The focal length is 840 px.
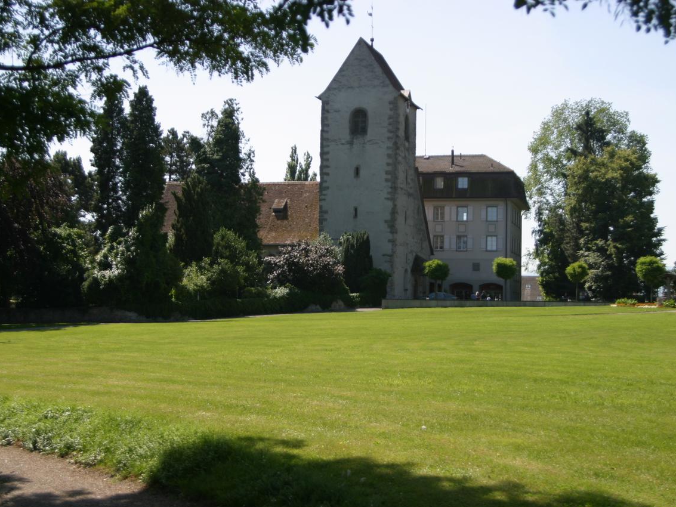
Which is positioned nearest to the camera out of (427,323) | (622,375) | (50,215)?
(622,375)

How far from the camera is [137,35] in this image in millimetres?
8593

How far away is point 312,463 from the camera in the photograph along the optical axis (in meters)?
7.57

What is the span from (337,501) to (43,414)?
4.99 meters

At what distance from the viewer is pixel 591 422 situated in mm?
9538

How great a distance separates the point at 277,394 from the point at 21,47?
5.61 meters

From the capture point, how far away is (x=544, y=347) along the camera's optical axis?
18.9 meters

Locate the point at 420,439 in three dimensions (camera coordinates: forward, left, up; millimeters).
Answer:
(8646, -857, -1921)

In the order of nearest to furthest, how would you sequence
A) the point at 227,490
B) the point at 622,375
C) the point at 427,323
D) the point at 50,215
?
the point at 227,490 < the point at 622,375 < the point at 427,323 < the point at 50,215

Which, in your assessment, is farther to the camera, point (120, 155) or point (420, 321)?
point (120, 155)

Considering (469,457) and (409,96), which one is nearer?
(469,457)

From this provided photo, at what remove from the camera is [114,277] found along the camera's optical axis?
3672cm

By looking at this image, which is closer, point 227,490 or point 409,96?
point 227,490

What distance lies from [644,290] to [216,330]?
4905 cm

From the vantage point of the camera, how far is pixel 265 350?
18.0m

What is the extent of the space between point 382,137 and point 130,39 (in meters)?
54.3

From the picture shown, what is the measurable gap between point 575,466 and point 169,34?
5.86 m

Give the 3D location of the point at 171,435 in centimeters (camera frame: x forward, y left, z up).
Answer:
(851, 169, -185)

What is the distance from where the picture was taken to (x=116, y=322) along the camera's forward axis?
3506 centimetres

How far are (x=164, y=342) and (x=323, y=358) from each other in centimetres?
587

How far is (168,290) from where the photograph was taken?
39213 millimetres

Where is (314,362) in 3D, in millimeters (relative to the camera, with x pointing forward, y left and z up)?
(15525, 443, -2020)

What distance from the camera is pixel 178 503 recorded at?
7.25 metres
